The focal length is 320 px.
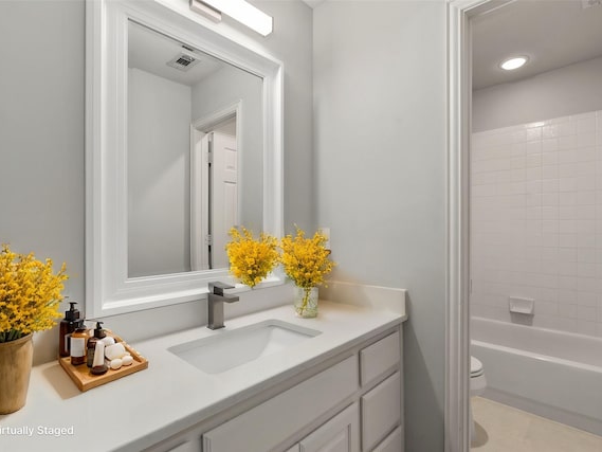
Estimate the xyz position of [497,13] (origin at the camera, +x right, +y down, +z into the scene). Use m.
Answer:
(0.78, -0.85, 1.24)

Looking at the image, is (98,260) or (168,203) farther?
(168,203)

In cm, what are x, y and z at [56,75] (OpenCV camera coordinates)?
(-71, -43, 96)

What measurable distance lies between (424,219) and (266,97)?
3.12 ft

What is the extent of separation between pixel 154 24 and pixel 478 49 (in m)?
2.10

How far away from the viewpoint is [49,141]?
0.95 meters

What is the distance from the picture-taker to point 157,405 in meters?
0.70

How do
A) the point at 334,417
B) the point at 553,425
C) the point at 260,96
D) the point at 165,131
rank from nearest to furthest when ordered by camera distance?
the point at 334,417 < the point at 165,131 < the point at 260,96 < the point at 553,425

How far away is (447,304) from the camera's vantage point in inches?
50.7

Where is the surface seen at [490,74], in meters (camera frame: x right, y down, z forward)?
(1.56, -1.24, 2.57)

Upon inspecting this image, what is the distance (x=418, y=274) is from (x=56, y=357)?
1293mm

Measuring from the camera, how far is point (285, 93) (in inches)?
65.0

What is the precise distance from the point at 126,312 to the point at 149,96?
77 centimetres

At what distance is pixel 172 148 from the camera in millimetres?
1276

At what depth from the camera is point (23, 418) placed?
673 millimetres

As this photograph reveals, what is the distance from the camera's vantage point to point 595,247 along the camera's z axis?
2271 millimetres

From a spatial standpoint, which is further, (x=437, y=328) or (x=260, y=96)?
(x=260, y=96)

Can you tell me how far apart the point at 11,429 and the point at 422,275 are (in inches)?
51.6

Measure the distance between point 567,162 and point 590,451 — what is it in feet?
6.33

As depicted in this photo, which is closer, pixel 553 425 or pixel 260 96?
pixel 260 96

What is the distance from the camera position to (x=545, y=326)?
8.20 ft

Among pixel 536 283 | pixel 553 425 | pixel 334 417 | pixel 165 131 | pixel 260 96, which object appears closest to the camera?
pixel 334 417

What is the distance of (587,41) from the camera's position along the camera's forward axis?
204 cm
